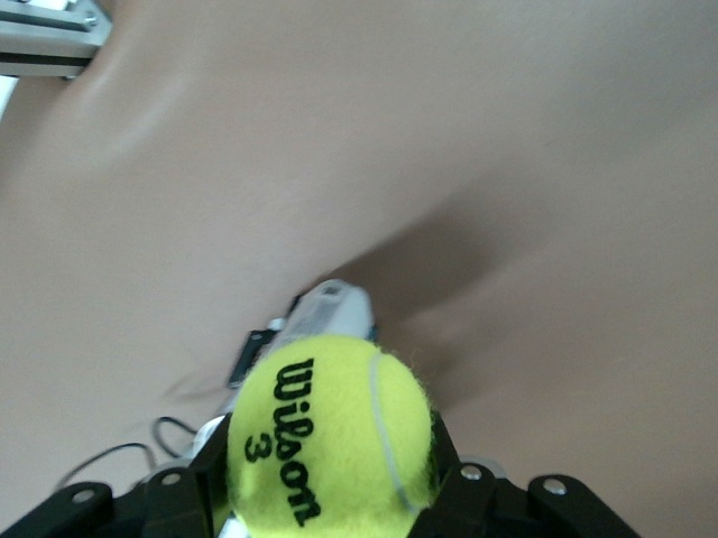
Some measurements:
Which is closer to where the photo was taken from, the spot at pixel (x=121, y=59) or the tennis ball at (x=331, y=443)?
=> the tennis ball at (x=331, y=443)
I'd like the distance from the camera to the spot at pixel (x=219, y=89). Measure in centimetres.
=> 39 cm
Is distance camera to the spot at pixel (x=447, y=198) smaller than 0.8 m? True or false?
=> true
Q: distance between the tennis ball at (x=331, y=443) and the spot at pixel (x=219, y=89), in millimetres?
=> 366 mm
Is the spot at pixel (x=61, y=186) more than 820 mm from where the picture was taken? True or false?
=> false
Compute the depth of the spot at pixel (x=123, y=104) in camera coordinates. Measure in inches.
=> 16 in
